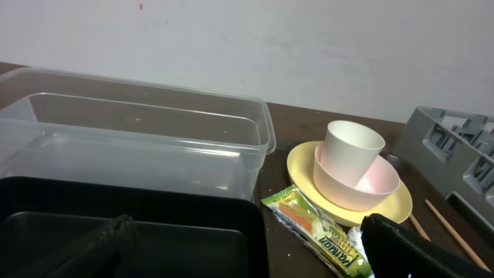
How far above or below the gripper's pointing line does the black tray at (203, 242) sit in the in-hand camera, in cm? Number only. Positive means down.
Answer:
+14.3
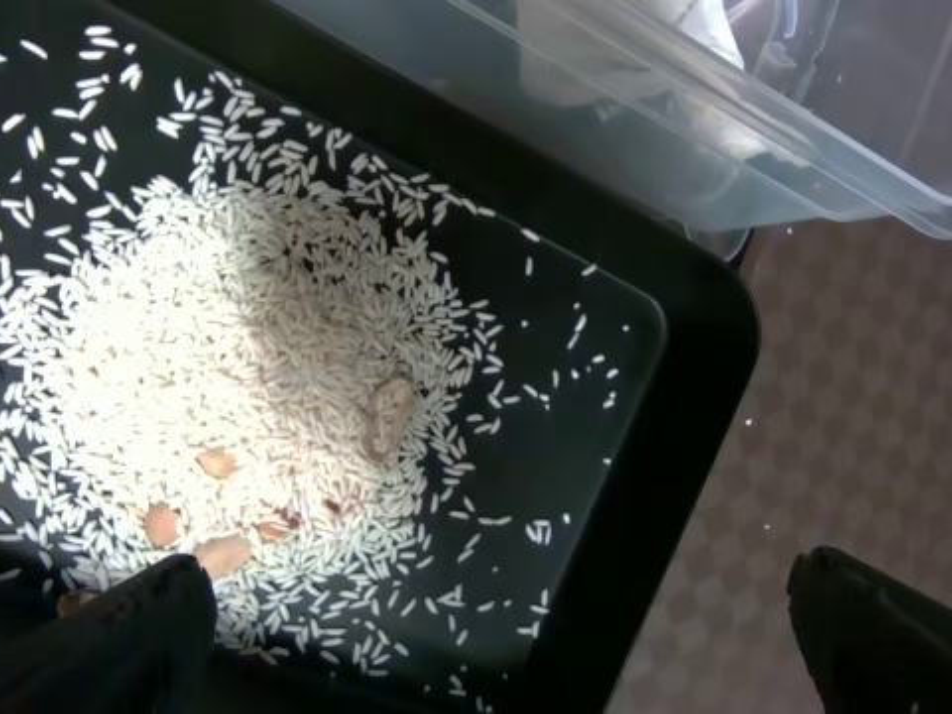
How far above or below the gripper's pointing line does the black tray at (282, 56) sit in the in-hand camera, in cm? Number only. Count down as positive.
Answer:
-6.9
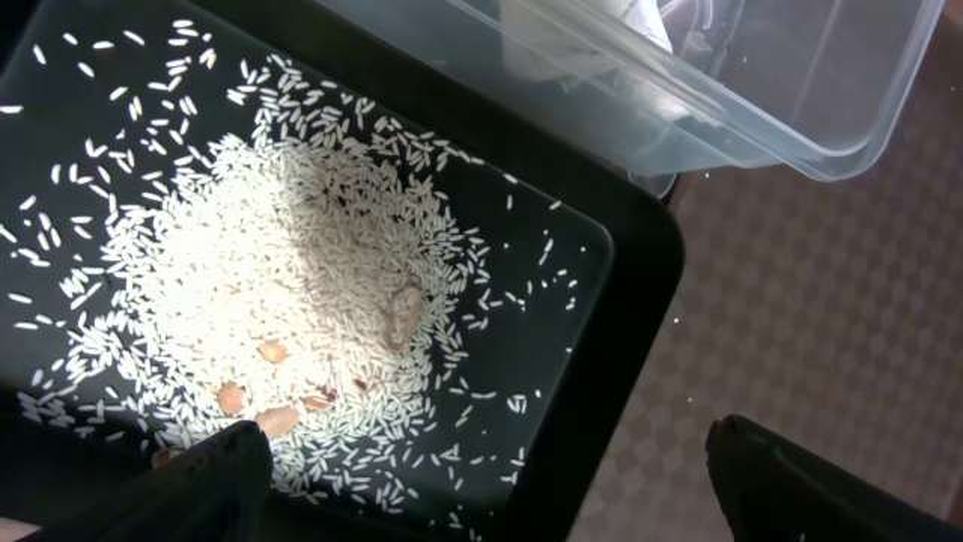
How far above or below the gripper's pointing line does the black tray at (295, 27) sit in the in-hand camera, in cm? Number only. Positive means down.
Answer:
-7.4
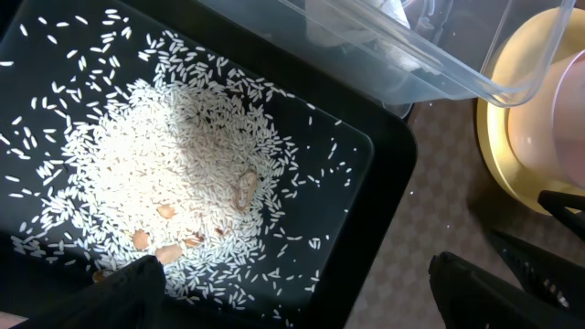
How far above or below the gripper's pointing line does the black tray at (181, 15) sit in the in-hand camera, in cm? Number only. Use signs: + is down.
Answer:
-7.5
